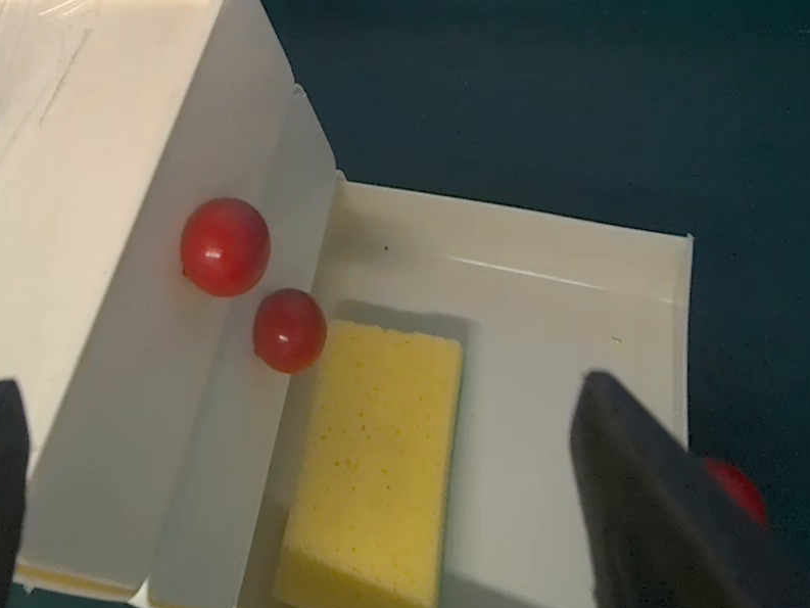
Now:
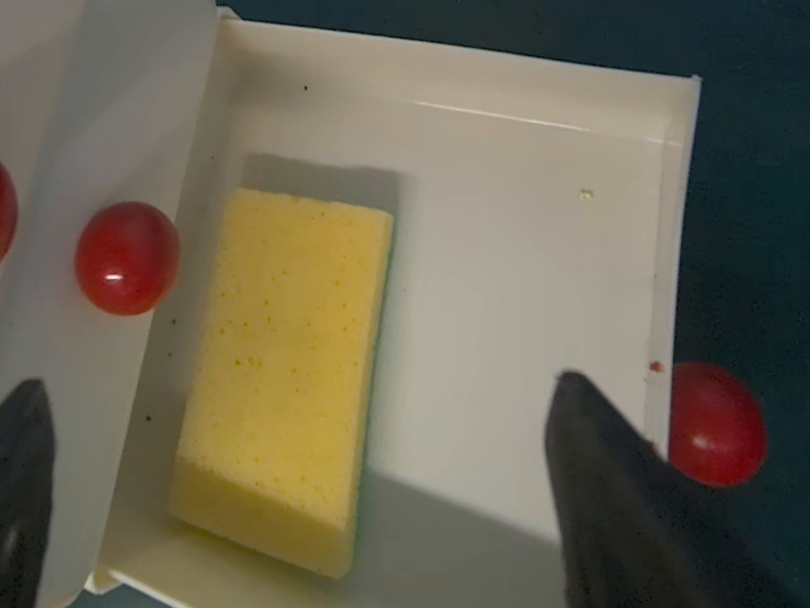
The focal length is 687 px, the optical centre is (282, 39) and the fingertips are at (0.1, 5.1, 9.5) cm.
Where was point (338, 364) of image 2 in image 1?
[423, 466]
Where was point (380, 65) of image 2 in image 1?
[451, 228]
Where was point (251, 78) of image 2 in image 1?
[345, 237]
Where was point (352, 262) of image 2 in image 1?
[433, 380]
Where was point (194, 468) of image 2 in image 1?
[299, 556]
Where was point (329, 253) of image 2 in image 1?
[413, 374]
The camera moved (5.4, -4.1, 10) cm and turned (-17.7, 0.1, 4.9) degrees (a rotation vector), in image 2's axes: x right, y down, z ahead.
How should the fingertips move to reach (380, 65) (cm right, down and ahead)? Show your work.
Match in image 1: (451, 228)
Lens distortion: small
Corrected for the turn = (451, 228) rotated by (17.7, -0.1, -4.9) degrees = (450, -3)
Shift in x = 450 - 380 = 70 px
Pixels from centre = 450 - 282 = 168 px
Depth = (focal length * move right - pixels from centre * move ahead) / shift = (687 * 5.4 - 168 * 10) / 70 = (3709.8 - 1680) / 70 = 2029.8 / 70 = 29.0 cm
Right of the camera = (x - centre x) * depth / focal length = (380 - 282) * 29.0 / 687 = 4.1 cm
Down from the camera = (y - centre y) * depth / focal length = (65 - 39) * 29.0 / 687 = 1.1 cm
Offset = (right, down, depth) - fingertips = (4.1, 1.1, 29.0) - (0.1, 5.1, 9.5) = (4.0, -4.0, 19.5) cm
Would closing now pinch that exact spot? no
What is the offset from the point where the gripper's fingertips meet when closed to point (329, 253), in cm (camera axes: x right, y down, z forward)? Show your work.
Match in image 1: (413, 374)
Lens distortion: small, but non-square pixels can throw off triangulation
Depth by eye ≈ 27.1 cm
Right of the camera ≈ 1.9 cm
Down from the camera ≈ 7.9 cm
Offset = (right, down, depth) - fingertips = (1.9, 7.9, 27.1) - (0.1, 5.1, 9.5) = (1.8, 2.8, 17.6) cm
Would closing now pinch that exact spot? no
